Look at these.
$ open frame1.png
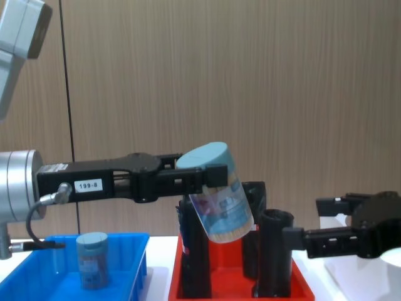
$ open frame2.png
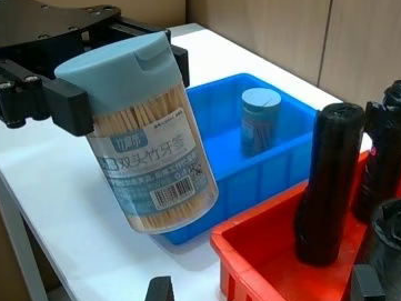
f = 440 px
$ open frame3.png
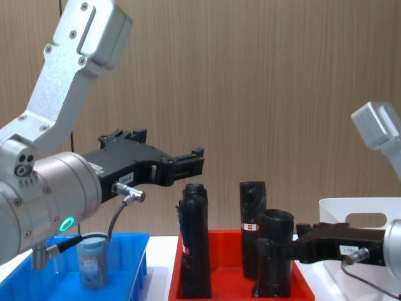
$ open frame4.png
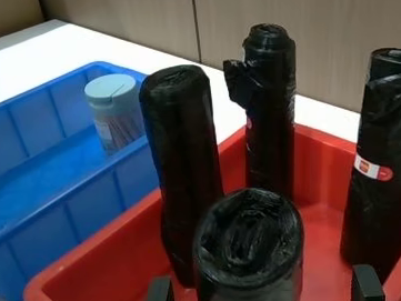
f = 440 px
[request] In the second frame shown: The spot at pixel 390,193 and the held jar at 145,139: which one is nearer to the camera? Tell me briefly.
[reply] The held jar at 145,139.
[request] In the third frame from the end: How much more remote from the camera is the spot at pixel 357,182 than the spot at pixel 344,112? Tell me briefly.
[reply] About 11.9 cm.
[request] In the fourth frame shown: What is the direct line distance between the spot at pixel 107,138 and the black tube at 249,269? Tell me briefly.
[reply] approx 32.3 cm
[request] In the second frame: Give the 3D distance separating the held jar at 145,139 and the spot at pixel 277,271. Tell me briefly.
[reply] Roughly 28.1 cm.
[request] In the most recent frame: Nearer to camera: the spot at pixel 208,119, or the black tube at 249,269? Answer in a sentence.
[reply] The black tube at 249,269 is nearer the lens.
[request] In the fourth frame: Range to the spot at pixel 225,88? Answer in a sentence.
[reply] I'd estimate 59.4 cm.
